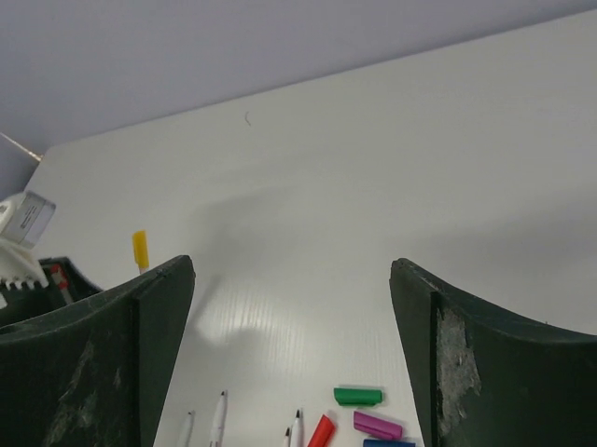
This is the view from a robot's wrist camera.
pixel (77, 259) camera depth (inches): 21.5
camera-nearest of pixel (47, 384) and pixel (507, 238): pixel (47, 384)
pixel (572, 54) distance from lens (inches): 17.2
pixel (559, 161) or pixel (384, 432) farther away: pixel (559, 161)
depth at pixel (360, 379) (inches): 13.1
